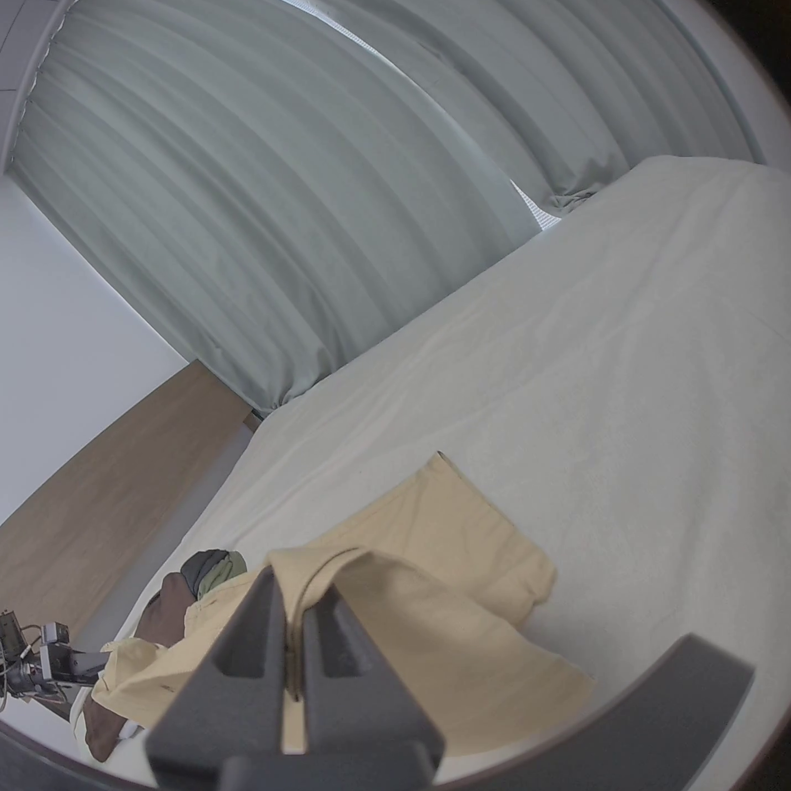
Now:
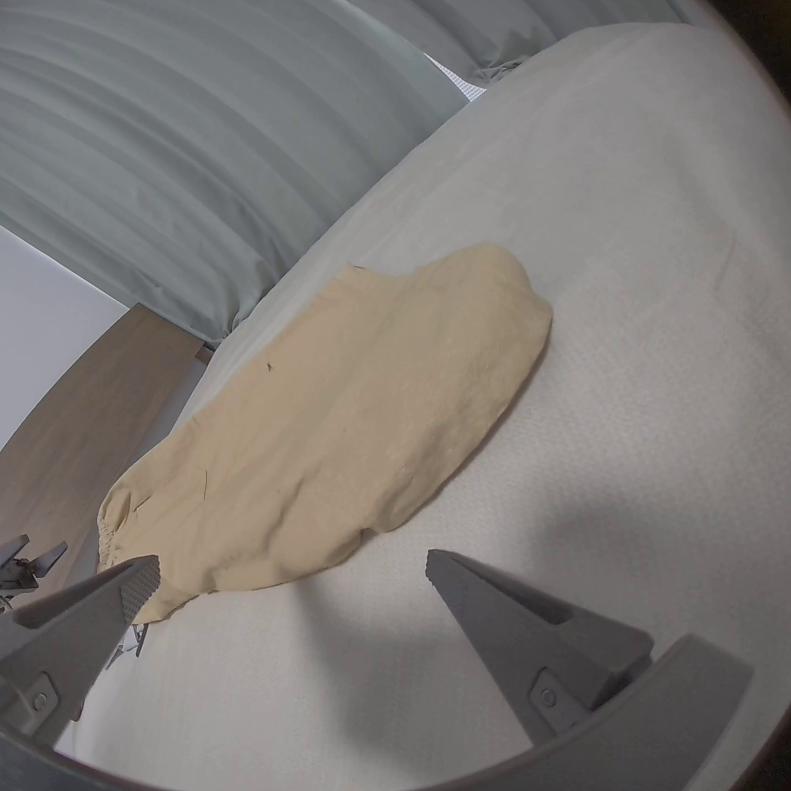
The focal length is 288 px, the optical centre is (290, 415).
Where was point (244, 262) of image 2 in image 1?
[307, 347]
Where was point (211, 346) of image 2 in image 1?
[259, 414]
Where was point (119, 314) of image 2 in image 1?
[177, 367]
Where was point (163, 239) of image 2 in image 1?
[233, 308]
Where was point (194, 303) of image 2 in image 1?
[251, 372]
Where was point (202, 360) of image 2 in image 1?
[249, 426]
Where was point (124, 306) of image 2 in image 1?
[183, 359]
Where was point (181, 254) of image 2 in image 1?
[248, 325]
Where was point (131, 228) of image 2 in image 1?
[205, 290]
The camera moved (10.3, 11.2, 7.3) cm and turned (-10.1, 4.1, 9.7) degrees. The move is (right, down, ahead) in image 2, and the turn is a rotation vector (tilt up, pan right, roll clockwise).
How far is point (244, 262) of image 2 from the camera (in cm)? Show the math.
Same point in image 1: (307, 347)
Lens distortion: too large to triangulate
Estimated depth ≈ 105.8 cm
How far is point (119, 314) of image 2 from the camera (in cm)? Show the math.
Same point in image 1: (177, 367)
Lens distortion: too large to triangulate
Estimated depth ≈ 123.1 cm
